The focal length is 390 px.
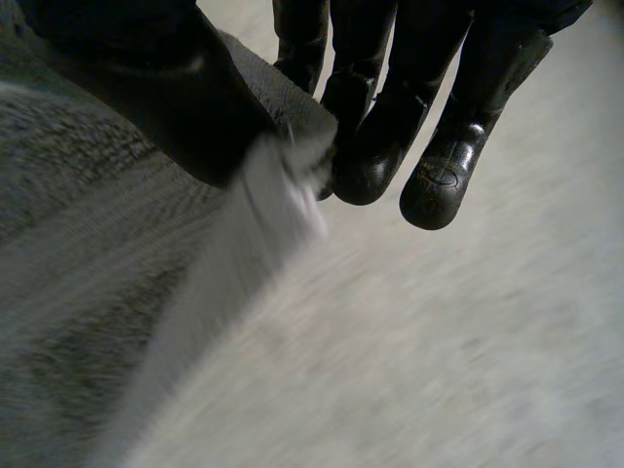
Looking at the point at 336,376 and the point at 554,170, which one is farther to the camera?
the point at 554,170

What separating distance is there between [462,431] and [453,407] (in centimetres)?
3.5

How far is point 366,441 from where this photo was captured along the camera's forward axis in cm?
51.6

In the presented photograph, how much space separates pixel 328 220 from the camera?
23.59 inches

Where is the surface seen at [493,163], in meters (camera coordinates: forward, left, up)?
(0.709, -0.343, 0.125)

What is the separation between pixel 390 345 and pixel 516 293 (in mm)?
249

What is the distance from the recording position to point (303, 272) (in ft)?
1.855

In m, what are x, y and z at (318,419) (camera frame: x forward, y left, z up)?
(0.508, -0.013, -0.251)

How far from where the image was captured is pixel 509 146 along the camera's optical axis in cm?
72.9

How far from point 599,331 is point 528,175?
298mm

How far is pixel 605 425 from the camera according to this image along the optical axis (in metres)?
0.607

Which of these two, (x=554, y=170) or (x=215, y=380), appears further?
(x=554, y=170)

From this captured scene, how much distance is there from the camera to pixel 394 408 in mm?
538

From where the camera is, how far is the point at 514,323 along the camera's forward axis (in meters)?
0.624

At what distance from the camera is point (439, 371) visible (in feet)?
1.867

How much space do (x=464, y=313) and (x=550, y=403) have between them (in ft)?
0.631

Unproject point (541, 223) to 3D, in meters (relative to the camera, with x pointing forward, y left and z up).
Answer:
(0.700, -0.428, 0.013)

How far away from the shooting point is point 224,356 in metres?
0.499

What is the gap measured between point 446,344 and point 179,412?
38.8 centimetres

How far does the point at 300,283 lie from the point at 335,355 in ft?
0.368
